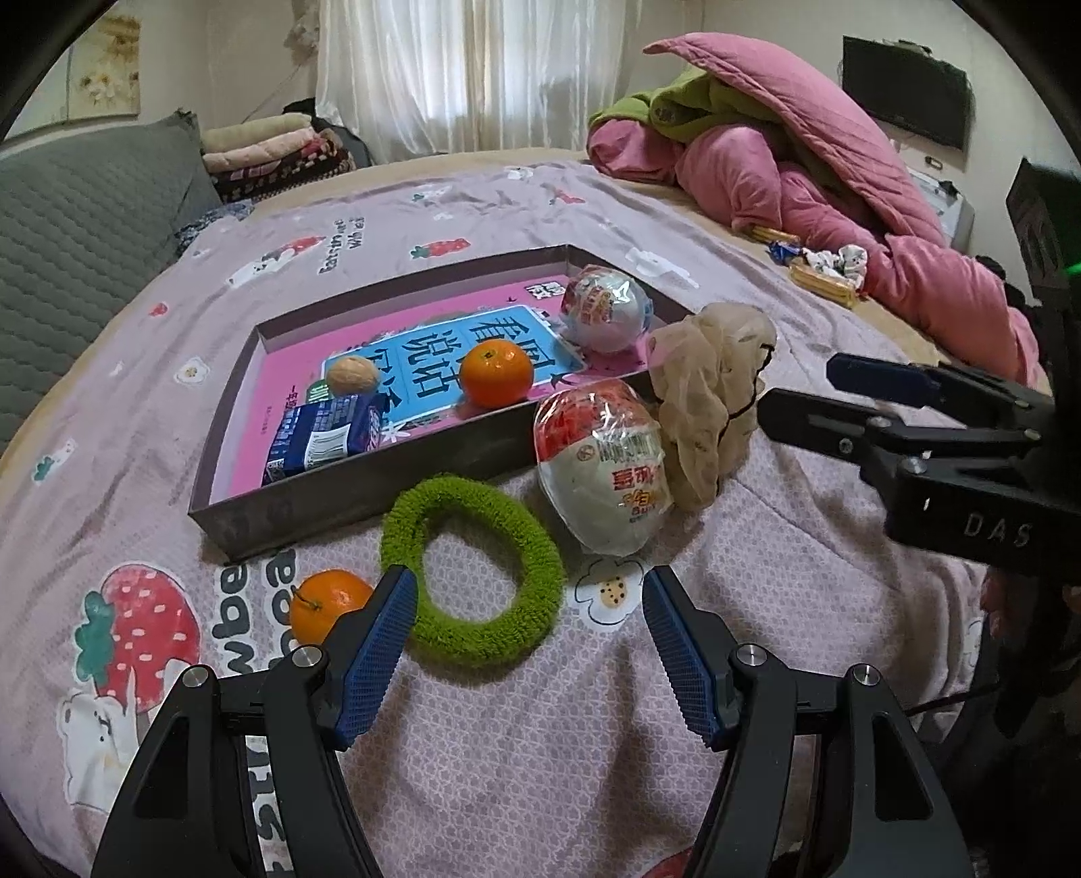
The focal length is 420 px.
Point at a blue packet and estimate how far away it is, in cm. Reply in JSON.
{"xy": [325, 433], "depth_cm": 18.4}
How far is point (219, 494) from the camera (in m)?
0.18
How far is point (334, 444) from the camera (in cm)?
17.6
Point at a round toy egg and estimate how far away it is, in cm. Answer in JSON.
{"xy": [605, 309], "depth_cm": 22.3}
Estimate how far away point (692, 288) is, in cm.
34.8
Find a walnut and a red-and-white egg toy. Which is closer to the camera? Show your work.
Walnut: pixel (350, 373), depth ≈ 22.2 cm
Red-and-white egg toy: pixel (602, 467), depth ≈ 14.8 cm
Comparison: 14.8 < 22.2
Closer: red-and-white egg toy
